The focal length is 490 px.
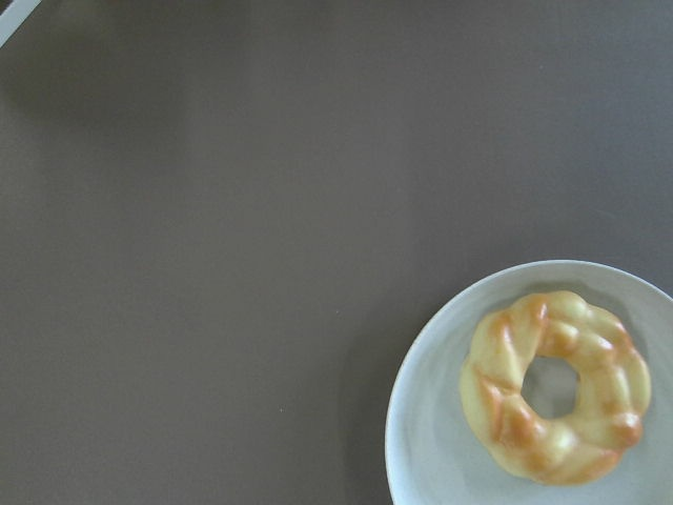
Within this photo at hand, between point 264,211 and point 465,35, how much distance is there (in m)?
0.169

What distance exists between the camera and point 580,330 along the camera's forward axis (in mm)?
267

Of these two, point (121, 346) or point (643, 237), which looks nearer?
point (121, 346)

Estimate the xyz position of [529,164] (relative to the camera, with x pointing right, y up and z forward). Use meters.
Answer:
(0.119, 0.056, 0.302)

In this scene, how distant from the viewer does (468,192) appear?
29.9 cm

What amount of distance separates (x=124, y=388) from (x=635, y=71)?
36.9cm

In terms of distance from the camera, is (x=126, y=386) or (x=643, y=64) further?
(x=643, y=64)

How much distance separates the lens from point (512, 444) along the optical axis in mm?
258

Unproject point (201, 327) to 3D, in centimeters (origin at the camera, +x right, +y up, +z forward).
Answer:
(-7.9, -4.2, 28.4)

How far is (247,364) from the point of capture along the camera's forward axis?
0.928 feet

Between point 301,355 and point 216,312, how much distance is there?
5.5 cm

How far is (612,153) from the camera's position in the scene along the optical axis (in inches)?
12.02

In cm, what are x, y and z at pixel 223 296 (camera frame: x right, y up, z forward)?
(-6.6, -2.4, 28.6)

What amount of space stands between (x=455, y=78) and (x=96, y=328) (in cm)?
26.3

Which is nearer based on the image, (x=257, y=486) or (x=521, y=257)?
(x=257, y=486)

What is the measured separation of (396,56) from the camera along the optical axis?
30.5cm

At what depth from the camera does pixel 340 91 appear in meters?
0.301

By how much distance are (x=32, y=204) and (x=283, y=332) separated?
6.51 inches

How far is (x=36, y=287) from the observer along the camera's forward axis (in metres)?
0.281

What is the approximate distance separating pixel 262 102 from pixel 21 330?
0.193 metres

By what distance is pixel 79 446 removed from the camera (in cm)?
27.4
